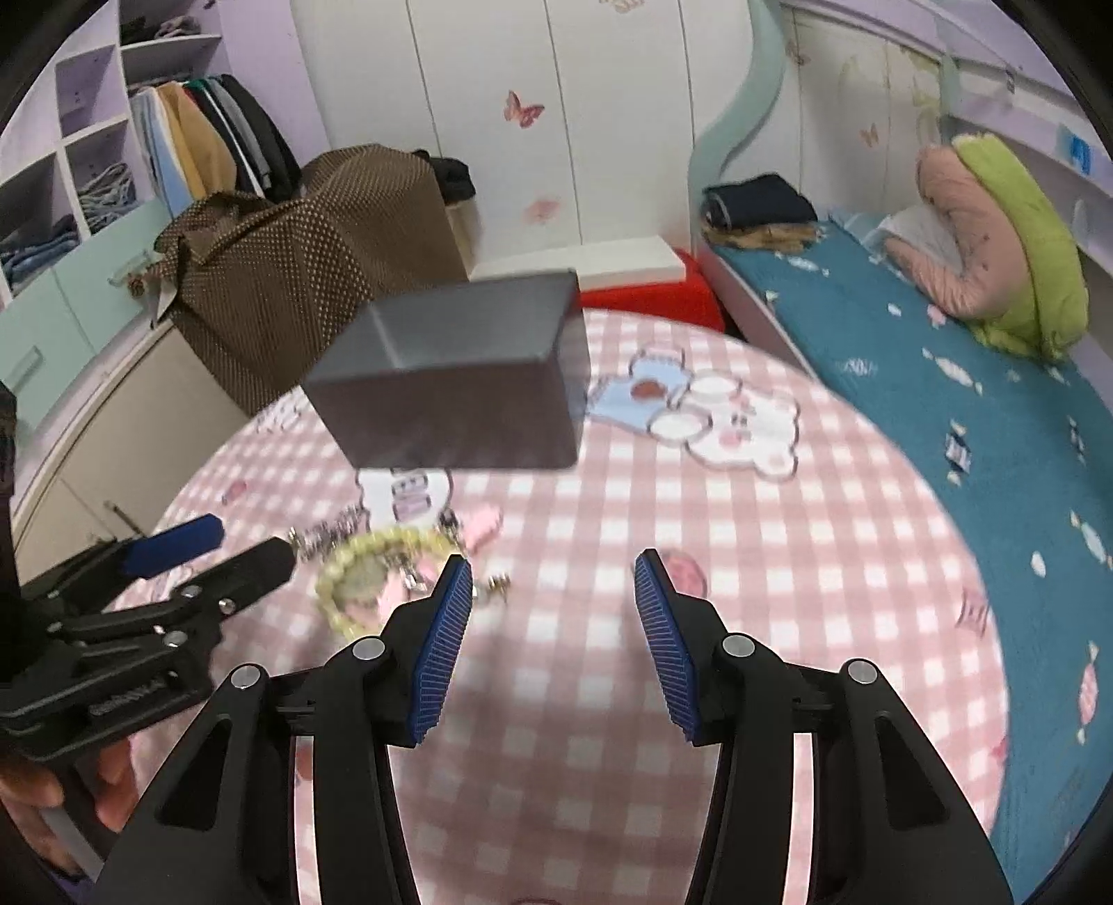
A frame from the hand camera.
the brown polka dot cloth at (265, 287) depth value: 62.6 cm
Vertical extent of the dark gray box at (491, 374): 6.8 cm
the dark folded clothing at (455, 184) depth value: 101.8 cm
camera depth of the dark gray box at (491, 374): 17.9 cm
